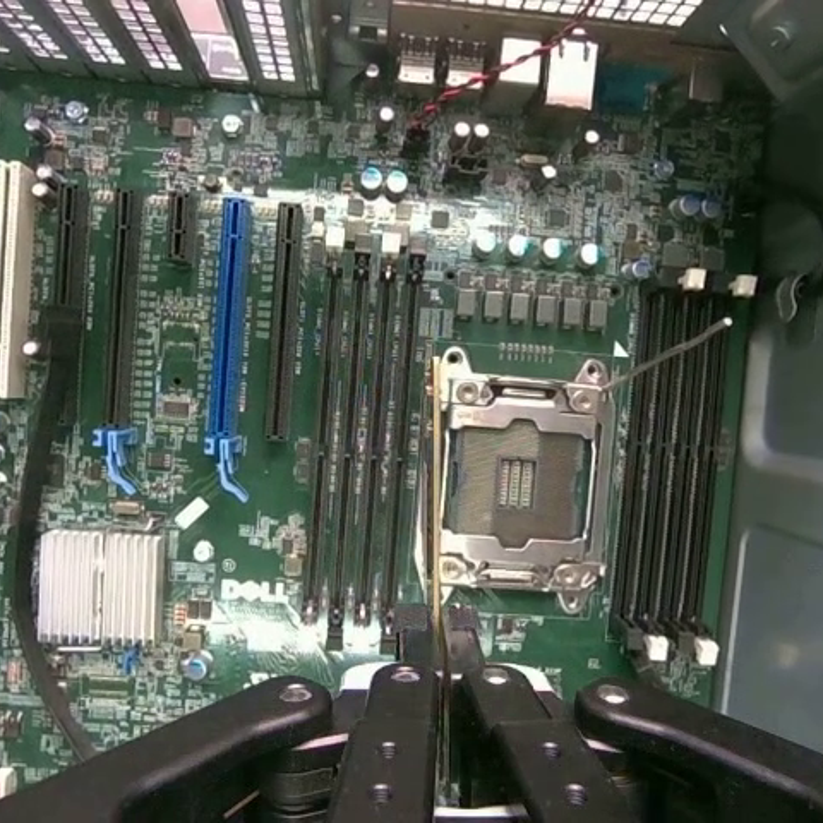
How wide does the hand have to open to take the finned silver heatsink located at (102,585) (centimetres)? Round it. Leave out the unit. 5
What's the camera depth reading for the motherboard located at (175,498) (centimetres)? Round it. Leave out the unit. 26
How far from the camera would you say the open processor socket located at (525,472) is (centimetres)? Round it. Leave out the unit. 27
